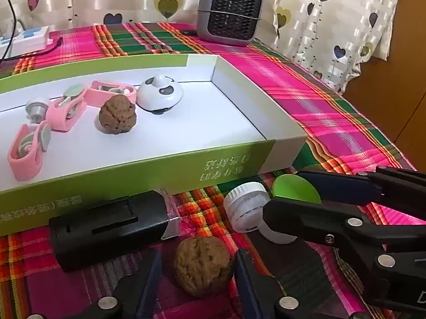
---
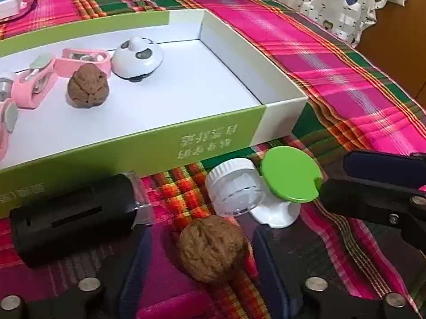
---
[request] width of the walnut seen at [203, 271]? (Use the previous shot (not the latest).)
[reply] Best guess: 2.7 centimeters.
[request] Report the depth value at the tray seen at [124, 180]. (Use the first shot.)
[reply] Looks like 12.5 centimeters.
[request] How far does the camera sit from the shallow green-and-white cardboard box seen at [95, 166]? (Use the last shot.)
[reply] Looks like 12.1 centimeters.
